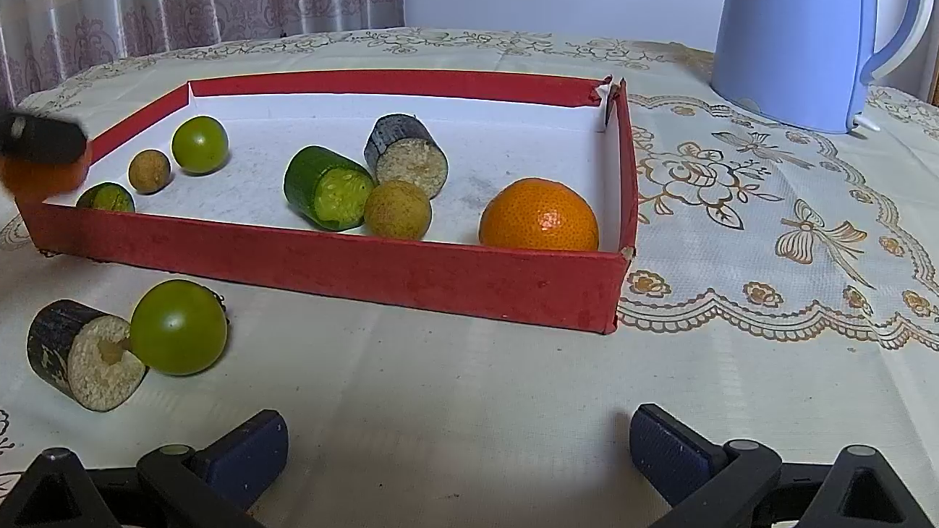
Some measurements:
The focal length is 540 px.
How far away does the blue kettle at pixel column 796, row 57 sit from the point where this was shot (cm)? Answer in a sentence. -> In this image, the depth of the blue kettle at pixel column 796, row 57 is roughly 36.1 cm.
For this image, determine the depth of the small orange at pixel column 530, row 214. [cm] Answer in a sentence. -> From where the picture was taken, the small orange at pixel column 530, row 214 is about 18.3 cm away.
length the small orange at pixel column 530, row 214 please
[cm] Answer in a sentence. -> The span of the small orange at pixel column 530, row 214 along its longest direction is 4.0 cm.
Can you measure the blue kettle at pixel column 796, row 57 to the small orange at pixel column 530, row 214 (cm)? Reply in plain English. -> Straight-line distance, the blue kettle at pixel column 796, row 57 to the small orange at pixel column 530, row 214: 35.5 cm.
